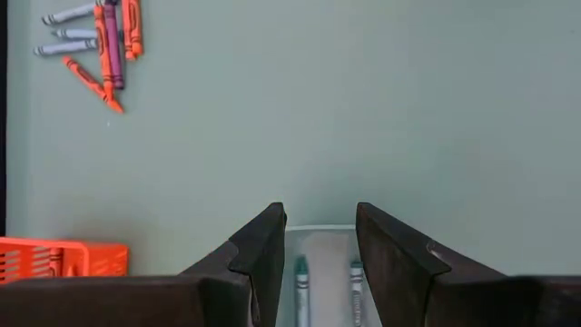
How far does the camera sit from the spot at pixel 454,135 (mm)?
about 228 millimetres

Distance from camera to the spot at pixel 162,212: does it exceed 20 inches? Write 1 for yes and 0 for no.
0

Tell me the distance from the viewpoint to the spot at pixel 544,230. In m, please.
about 0.210 metres

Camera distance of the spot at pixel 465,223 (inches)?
about 8.7 inches

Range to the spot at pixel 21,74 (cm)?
about 31.3 centimetres

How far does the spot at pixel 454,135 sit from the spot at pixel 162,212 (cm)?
about 26.0 centimetres

